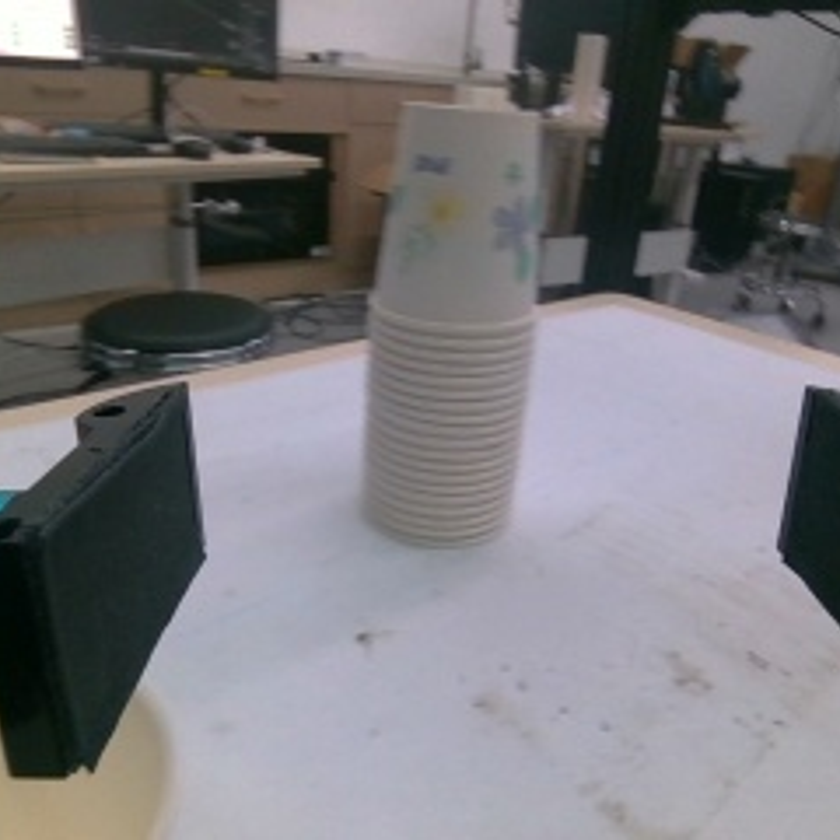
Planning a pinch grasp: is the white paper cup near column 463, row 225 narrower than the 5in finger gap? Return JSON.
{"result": true}
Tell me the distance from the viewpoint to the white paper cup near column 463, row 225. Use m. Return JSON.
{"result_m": 0.283}
